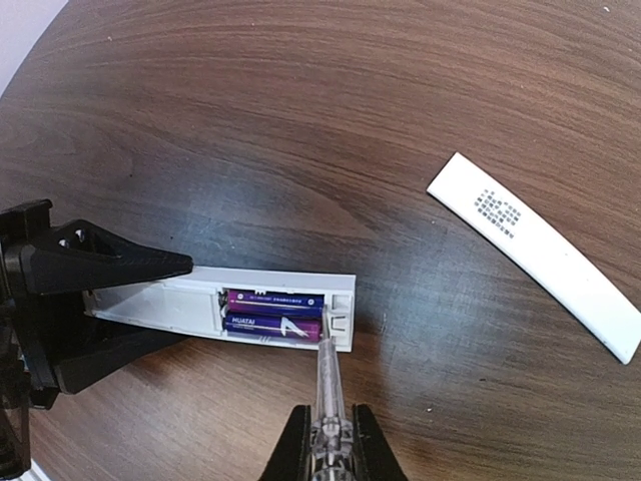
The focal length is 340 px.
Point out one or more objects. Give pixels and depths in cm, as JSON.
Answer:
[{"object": "screwdriver", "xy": [327, 386], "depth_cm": 9.4}]

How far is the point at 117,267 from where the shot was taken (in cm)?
12.8

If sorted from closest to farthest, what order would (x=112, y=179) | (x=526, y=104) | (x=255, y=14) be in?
1. (x=526, y=104)
2. (x=112, y=179)
3. (x=255, y=14)

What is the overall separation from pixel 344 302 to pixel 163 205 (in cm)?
13.7

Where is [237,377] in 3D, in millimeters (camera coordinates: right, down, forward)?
(-46, 73, 165)

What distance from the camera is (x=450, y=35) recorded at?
0.198 meters

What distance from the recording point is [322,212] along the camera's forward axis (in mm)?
180

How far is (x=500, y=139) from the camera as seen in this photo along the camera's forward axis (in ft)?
0.566

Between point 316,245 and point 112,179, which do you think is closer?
point 316,245

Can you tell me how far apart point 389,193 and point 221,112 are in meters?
0.126

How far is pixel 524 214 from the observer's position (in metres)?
0.154

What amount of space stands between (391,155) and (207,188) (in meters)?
0.110

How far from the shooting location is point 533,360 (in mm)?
140

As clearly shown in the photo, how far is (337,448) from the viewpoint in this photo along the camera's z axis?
2.66 inches

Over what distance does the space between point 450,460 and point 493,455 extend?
0.022m

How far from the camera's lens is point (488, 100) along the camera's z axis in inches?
7.09

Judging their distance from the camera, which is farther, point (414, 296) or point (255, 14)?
point (255, 14)

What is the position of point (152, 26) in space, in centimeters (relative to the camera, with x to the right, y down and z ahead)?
(-17.5, -21.5, 26.8)
